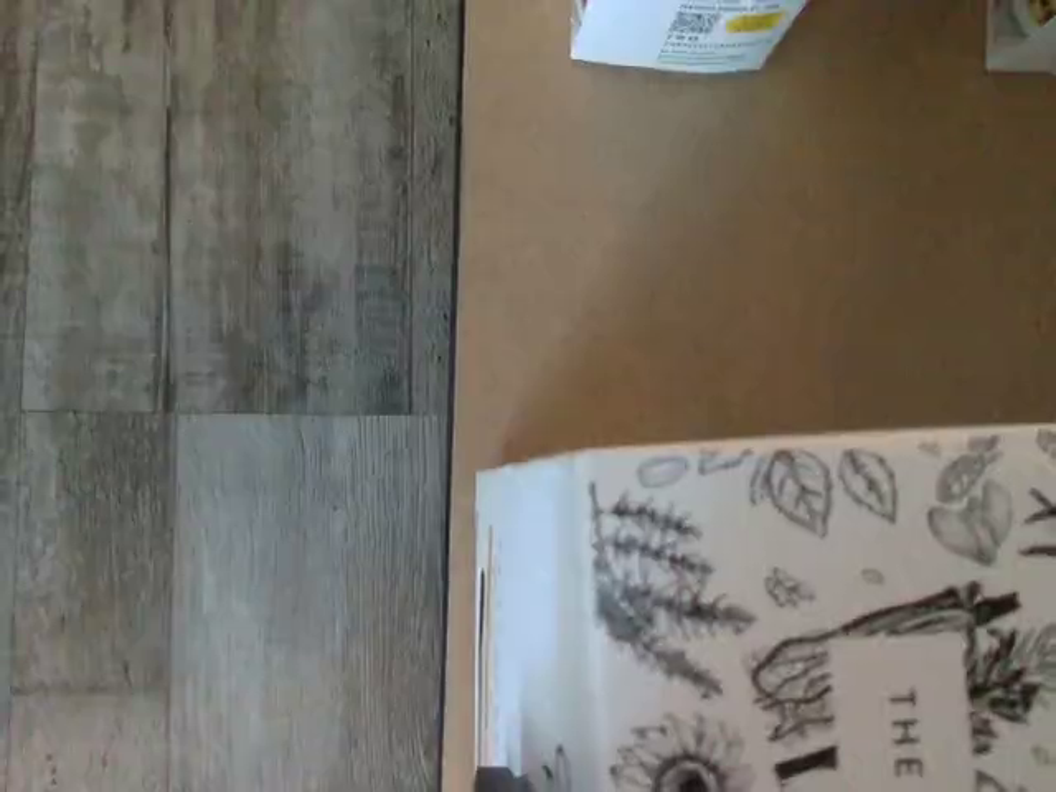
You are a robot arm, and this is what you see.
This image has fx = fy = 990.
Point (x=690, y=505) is 181mm above the table.
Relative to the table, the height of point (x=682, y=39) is 26mm.
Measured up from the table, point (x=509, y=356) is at 0mm.
